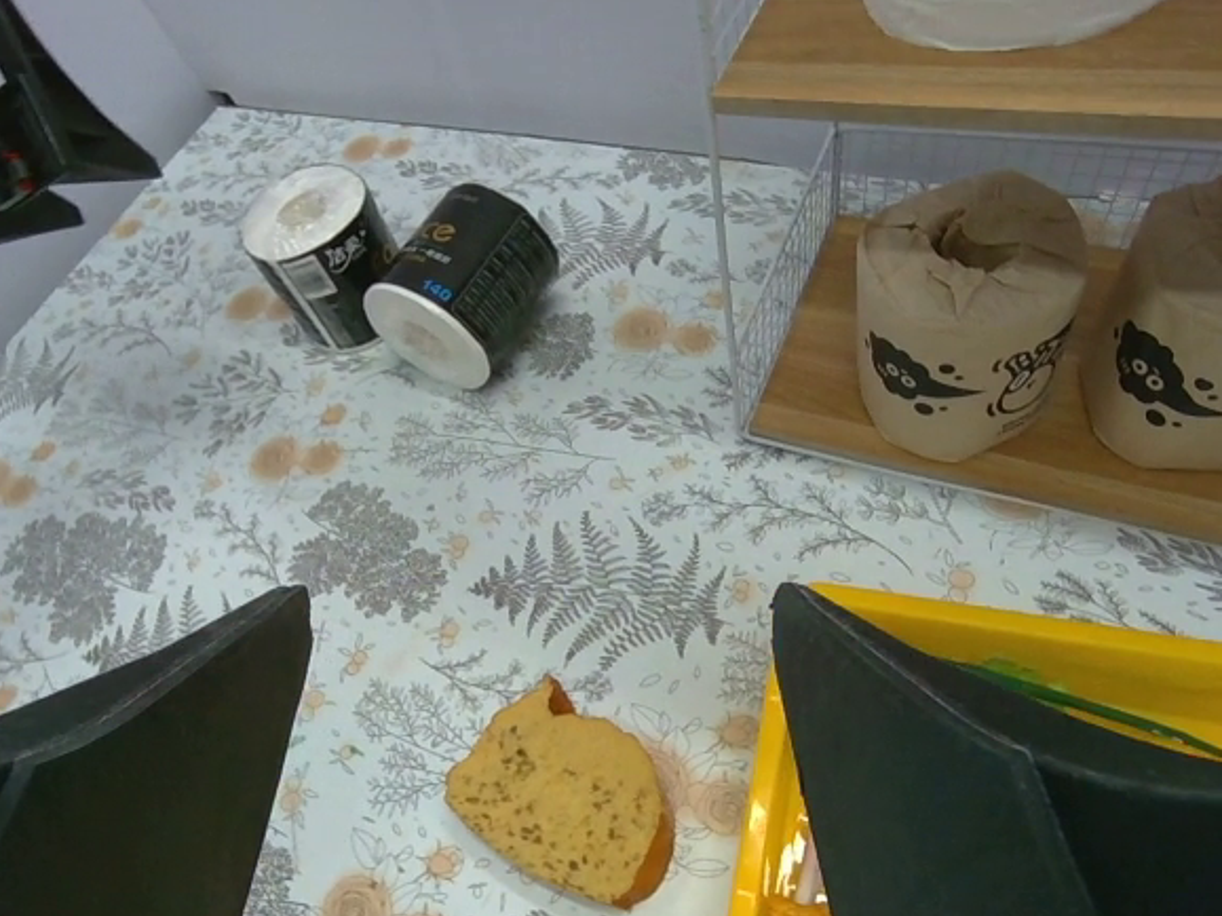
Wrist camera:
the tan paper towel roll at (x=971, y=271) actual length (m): 0.143
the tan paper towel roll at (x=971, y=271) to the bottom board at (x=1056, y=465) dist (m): 0.134
